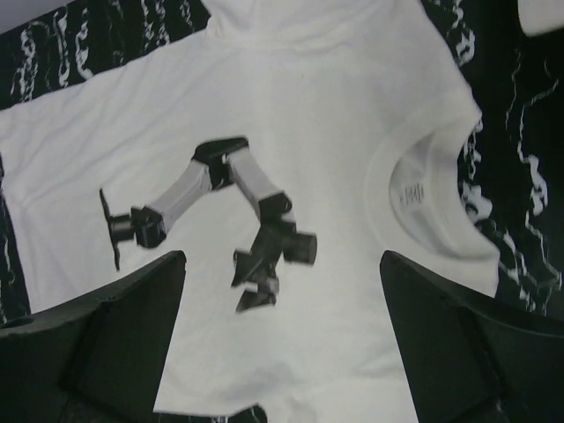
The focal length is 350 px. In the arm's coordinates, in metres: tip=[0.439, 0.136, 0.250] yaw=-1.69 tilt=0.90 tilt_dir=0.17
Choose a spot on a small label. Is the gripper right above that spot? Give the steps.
Small label: pixel (411, 194)
Where the gripper would land: (360, 229)
Error right in the picture: about 0.052 m
Error up in the picture: about 0.035 m
Picture right, in the arm's axes = (cos(yaw), sin(yaw)) = (cos(-1.69), sin(-1.69)) = (-0.119, -0.993)
Picture up, in the arm's axes = (-sin(yaw), cos(yaw)) = (0.993, -0.119)
Move = error right * picture right + error up * picture up = 0.052 * (-0.119, -0.993) + 0.035 * (0.993, -0.119) = (0.029, -0.056) m
Target = tip + move = (0.439, 0.136) + (0.029, -0.056) = (0.468, 0.080) m
Length of the move = sqrt(0.029^2 + (-0.056)^2) = 0.063 m
Lined up (within 0.02 m)? 0.063 >= 0.02, so no
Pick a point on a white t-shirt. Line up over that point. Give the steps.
White t-shirt: pixel (363, 97)
Where the gripper would land: (360, 229)
Error right in the picture: about 0.006 m
Error up in the picture: about 0.137 m
Picture right, in the arm's axes = (cos(yaw), sin(yaw)) = (cos(-1.69), sin(-1.69)) = (-0.119, -0.993)
Picture up, in the arm's axes = (-sin(yaw), cos(yaw)) = (0.993, -0.119)
Move = error right * picture right + error up * picture up = 0.006 * (-0.119, -0.993) + 0.137 * (0.993, -0.119) = (0.135, -0.022) m
Target = tip + move = (0.439, 0.136) + (0.135, -0.022) = (0.574, 0.114) m
Length of the move = sqrt(0.135^2 + (-0.022)^2) = 0.137 m
Lined up before the move (within 0.02 m)? 0.137 >= 0.02, so no
